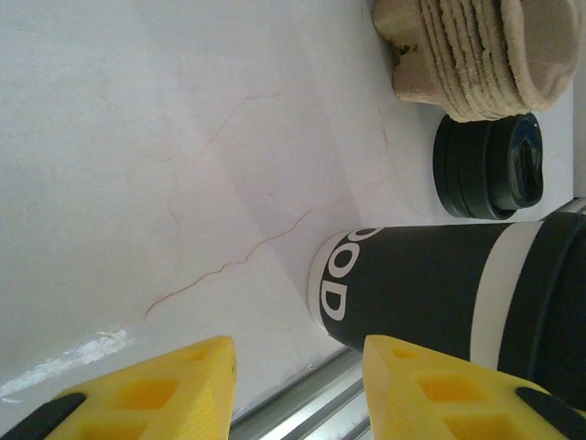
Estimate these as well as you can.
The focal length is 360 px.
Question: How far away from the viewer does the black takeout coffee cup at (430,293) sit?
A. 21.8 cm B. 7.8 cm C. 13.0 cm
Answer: C. 13.0 cm

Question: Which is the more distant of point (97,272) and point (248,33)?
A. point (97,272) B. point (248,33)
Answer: B. point (248,33)

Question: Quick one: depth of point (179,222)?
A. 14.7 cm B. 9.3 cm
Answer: A. 14.7 cm

